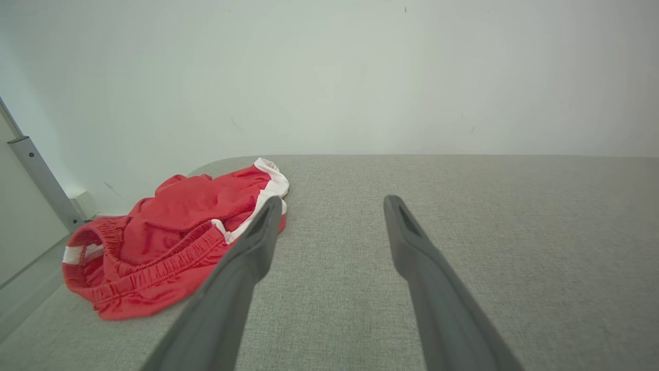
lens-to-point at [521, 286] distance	21.0 cm
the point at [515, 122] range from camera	58.7 cm
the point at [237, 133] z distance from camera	65.8 cm
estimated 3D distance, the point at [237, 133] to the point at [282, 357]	59.3 cm
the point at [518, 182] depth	34.5 cm
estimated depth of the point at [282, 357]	18.2 cm
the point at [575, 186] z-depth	33.1 cm
